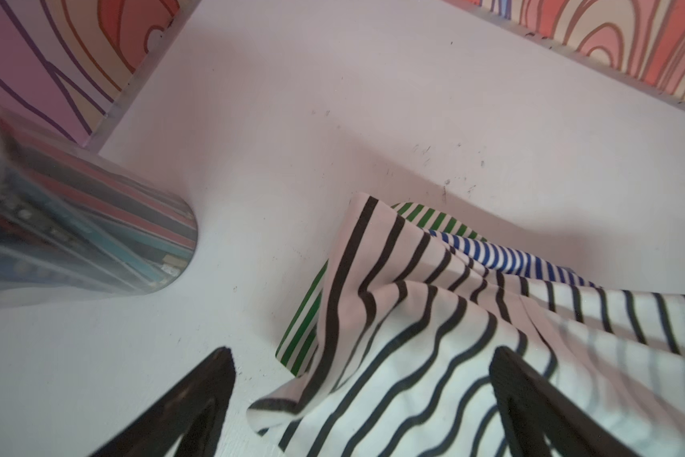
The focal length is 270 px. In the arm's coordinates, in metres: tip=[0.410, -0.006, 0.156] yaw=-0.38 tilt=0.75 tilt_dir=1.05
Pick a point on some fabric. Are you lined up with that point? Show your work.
Fabric: at (419, 312)
Where the gripper would land if lowered straight down: (354, 352)
Offset right in the picture ≈ 0.033 m
Offset up in the picture ≈ 0.014 m
Picture right, in the arm's axes = (cos(yaw), sin(yaw)) = (cos(-0.38), sin(-0.38)) = (0.929, -0.371)
Picture up, in the arm's axes = (-sin(yaw), cos(yaw)) = (0.371, 0.929)
Move = offset right × picture right + offset up × picture up = 0.033 × (0.929, -0.371) + 0.014 × (0.371, 0.929) = (0.036, 0.001) m
Target = tip + move = (0.410, -0.006) + (0.036, 0.001) = (0.446, -0.005) m
Distance to move = √(0.036² + 0.001²) = 0.036 m
Lined up (within 0.02 m)? 0.036 ≥ 0.02, so no
